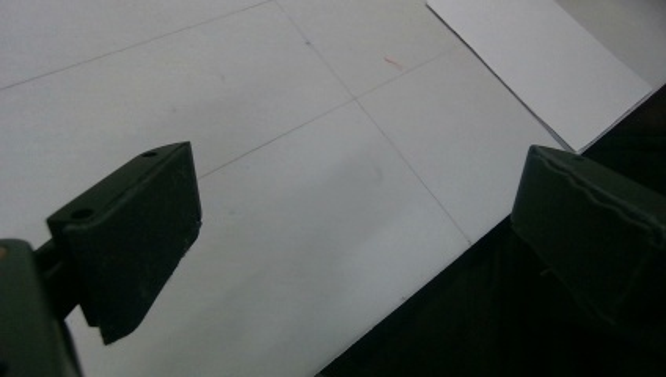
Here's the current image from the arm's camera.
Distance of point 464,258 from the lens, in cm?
Approx. 17.7 centimeters
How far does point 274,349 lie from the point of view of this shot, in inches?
Approx. 5.7 inches
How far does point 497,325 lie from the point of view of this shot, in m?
Approx. 0.165 meters
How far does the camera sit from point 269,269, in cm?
Approx. 15.7 centimeters
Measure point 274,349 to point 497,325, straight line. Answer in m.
Approx. 0.107 meters
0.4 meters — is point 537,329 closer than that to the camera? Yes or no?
Yes
